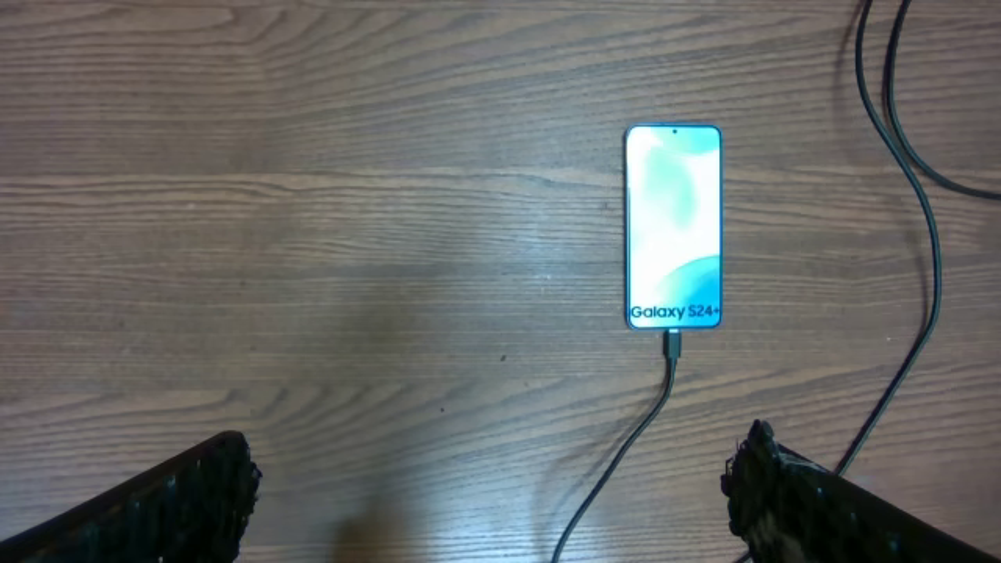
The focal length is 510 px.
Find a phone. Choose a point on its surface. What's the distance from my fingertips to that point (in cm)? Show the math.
Where the fingertips would meet: pixel (496, 462), depth ≈ 9.5 cm
Phone: pixel (673, 149), depth ≈ 39.1 cm
Ahead = object depth - fingertip depth = 39.1 - 9.5 = 29.6 cm
Right of the fingertips ≈ 13.3 cm
Down from the fingertips ≈ -13.7 cm
Straight-line distance = √(ahead² + right² + down²) = √(29.6² + 13.3² + (-13.7)²) = 35.2 cm
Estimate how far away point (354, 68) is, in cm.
38.1
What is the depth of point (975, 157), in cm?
41.7
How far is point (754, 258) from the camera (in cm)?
40.7
